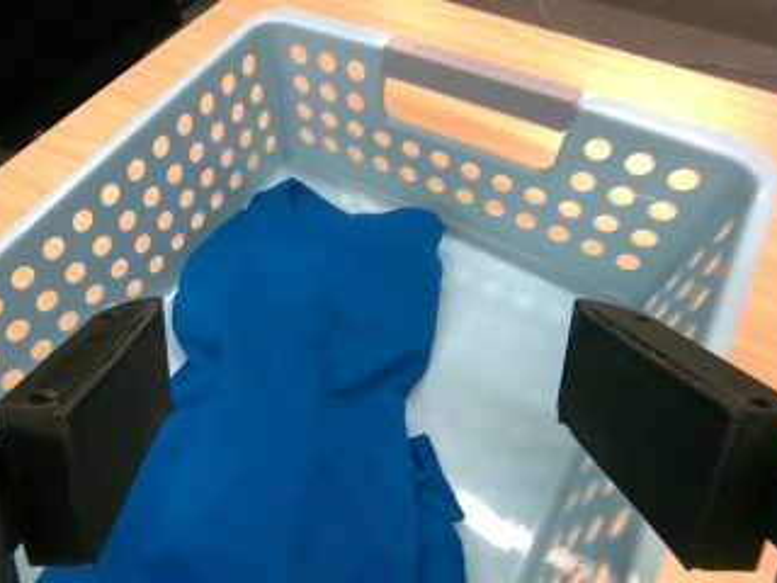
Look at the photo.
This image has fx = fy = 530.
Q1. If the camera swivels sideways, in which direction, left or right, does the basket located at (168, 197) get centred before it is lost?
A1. left

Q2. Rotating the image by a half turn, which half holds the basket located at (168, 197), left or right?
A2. right

